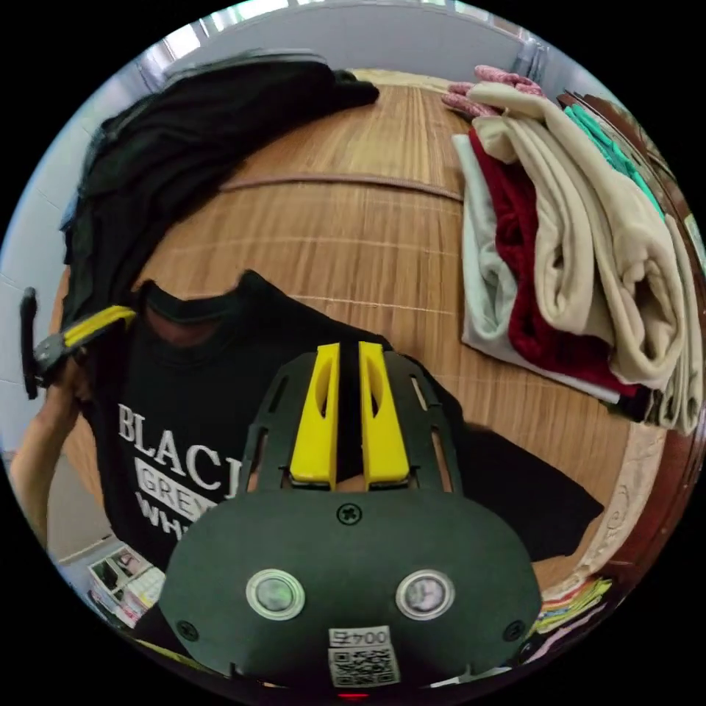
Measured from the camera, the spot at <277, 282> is 167 millimetres away.
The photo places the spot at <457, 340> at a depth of 158 millimetres.
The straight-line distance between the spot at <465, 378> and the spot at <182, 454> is 277 millimetres.
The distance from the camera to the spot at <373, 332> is 160 millimetres.
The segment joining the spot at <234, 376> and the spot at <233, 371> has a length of 4 millimetres.
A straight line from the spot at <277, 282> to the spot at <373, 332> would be 95 millimetres long.
